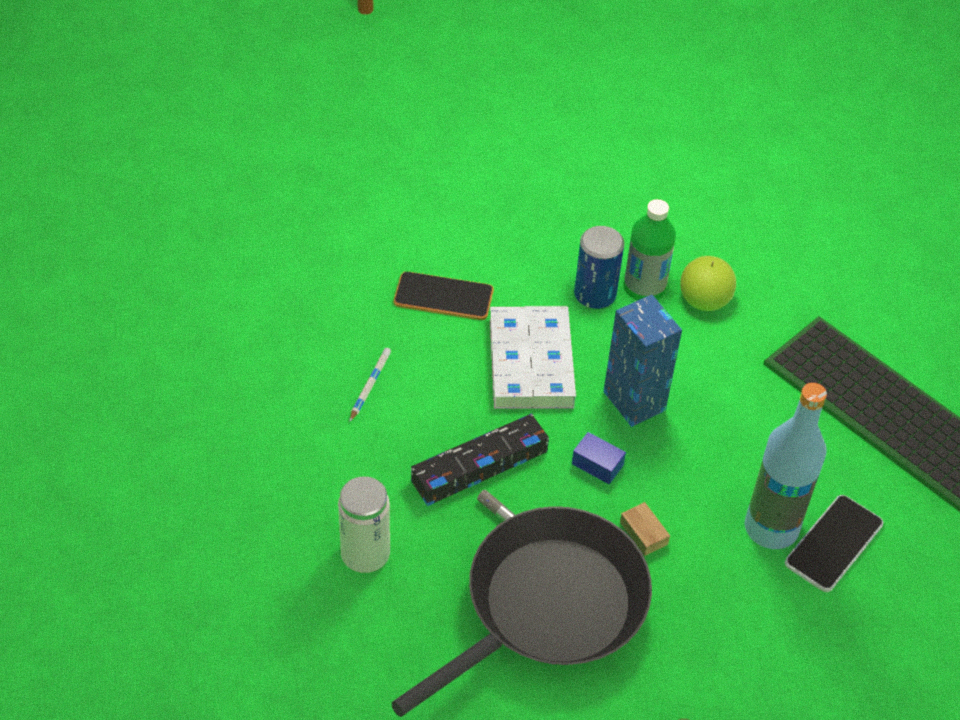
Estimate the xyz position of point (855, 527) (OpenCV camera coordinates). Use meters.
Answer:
(0.518, 0.231, 2.249)

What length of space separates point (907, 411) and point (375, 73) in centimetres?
108.0

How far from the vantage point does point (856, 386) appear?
239.5 centimetres

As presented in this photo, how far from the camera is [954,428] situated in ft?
7.727

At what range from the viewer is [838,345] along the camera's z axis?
2.444 metres

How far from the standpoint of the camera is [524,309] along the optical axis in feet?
8.039

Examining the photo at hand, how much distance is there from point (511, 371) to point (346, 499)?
39.4cm

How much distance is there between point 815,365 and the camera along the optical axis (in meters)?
2.421

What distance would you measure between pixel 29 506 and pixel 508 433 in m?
0.667

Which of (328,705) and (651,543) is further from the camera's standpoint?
(651,543)

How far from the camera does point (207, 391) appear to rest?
236.8cm

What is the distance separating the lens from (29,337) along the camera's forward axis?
7.939 ft

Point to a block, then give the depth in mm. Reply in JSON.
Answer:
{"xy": [644, 528], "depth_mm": 2218}

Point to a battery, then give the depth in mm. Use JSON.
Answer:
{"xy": [494, 505], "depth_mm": 2240}

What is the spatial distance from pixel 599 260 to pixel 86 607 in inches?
34.61

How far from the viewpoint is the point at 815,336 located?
245.3cm

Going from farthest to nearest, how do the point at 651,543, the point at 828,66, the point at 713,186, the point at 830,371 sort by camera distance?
1. the point at 828,66
2. the point at 713,186
3. the point at 830,371
4. the point at 651,543

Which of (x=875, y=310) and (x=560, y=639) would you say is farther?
(x=875, y=310)

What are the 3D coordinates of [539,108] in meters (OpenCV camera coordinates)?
(0.101, -0.428, 2.774)
